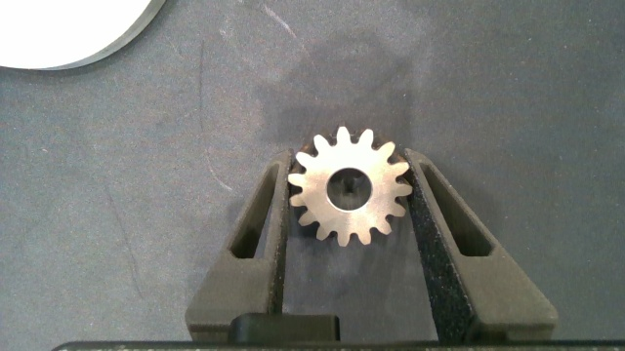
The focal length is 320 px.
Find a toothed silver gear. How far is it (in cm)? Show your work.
Position in the image: (348, 155)
Opposite edges: (345, 127), (354, 233)
Apparent size = sqrt((354 - 345)^2 + (233 - 127)^2) = 106 px
True size ≈ 3.5 cm
Depth = focal length * true size / apparent size = 320 * 3.5 / 106 = 10.6 cm
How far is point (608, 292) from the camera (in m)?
0.134
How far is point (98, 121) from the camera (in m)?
0.134
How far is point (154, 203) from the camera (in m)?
0.141
